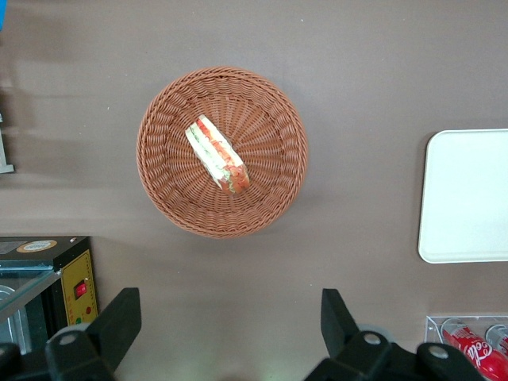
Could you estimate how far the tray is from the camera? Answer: Measured from the camera, the tray is 0.601 metres away.
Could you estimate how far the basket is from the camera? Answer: Measured from the camera, the basket is 0.577 metres away.
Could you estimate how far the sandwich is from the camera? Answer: Measured from the camera, the sandwich is 0.477 metres away.
